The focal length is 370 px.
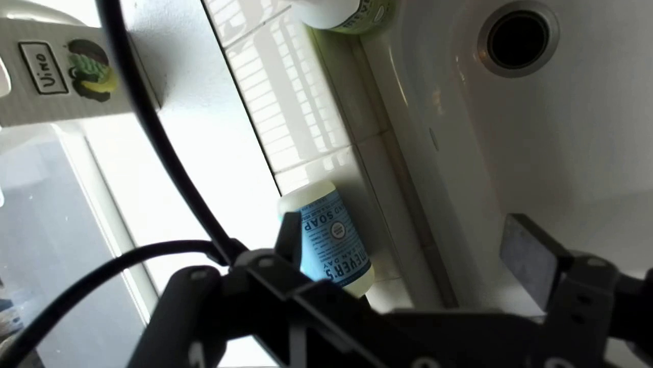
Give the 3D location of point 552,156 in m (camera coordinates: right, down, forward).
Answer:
(0.291, -0.038, 0.488)

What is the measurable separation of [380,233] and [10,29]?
41.4cm

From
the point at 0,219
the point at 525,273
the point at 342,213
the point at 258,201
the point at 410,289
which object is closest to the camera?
the point at 525,273

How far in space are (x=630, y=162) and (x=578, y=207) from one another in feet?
0.281

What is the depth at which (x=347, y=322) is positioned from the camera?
8.3 centimetres

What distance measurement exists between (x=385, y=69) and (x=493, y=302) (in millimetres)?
307

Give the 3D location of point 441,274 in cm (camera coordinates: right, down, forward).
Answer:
(14.2, 11.2, 47.1)

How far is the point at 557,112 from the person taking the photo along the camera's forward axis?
19.97 inches

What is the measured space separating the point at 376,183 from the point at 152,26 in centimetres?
34.0

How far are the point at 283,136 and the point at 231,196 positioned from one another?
11.8 cm

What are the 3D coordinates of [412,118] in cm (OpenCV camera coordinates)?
(9.9, -7.9, 44.2)

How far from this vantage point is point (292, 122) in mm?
407

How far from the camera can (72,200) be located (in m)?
0.640

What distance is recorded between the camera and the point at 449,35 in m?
0.512

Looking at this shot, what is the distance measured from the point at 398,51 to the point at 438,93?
0.083 metres

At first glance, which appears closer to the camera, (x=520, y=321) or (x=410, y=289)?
(x=520, y=321)

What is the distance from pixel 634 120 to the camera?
479 millimetres

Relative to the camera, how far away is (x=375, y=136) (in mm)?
432

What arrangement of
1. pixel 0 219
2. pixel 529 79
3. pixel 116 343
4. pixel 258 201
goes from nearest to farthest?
pixel 258 201 < pixel 529 79 < pixel 116 343 < pixel 0 219

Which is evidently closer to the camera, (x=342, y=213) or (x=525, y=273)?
(x=525, y=273)

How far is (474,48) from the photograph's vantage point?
0.556 m

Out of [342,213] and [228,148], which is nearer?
[342,213]

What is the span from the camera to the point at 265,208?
455mm
